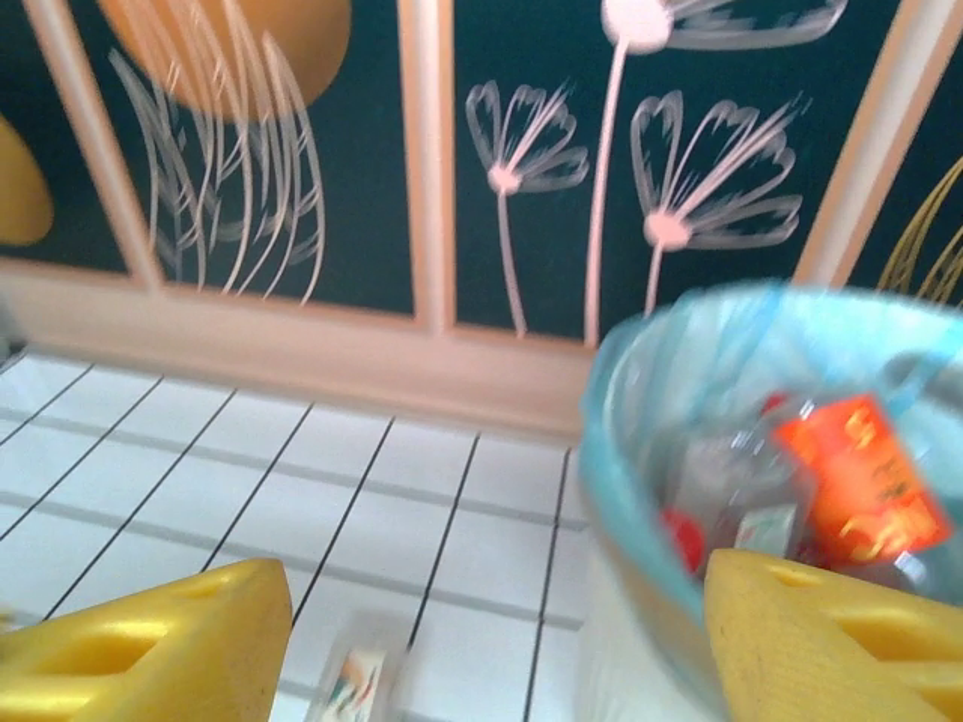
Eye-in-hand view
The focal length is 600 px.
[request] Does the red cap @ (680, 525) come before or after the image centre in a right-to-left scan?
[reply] before
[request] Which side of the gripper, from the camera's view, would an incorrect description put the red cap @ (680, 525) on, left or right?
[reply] left
